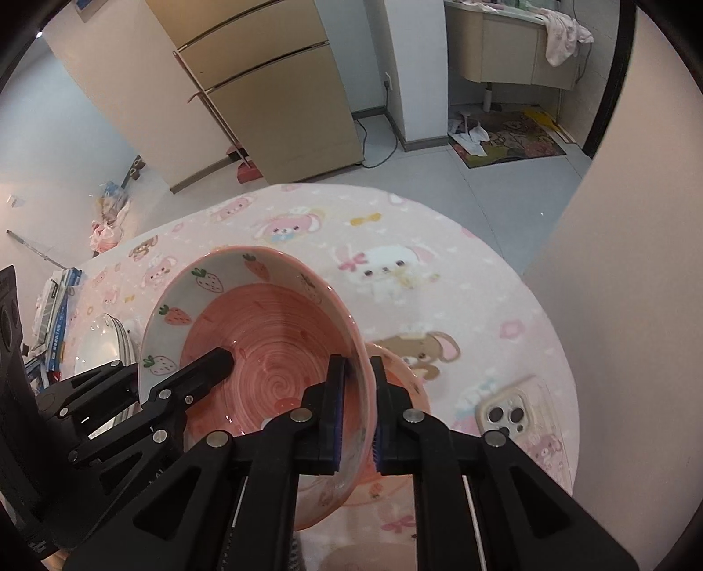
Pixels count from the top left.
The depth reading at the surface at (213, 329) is 0.134 m.
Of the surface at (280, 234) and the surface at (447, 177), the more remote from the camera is the surface at (447, 177).
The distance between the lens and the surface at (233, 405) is 0.137 m.
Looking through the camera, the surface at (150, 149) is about 1.262 m away.
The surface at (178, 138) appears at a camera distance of 1.269 m.
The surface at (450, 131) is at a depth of 1.294 m.
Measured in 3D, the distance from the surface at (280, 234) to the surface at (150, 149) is 1.821 m.
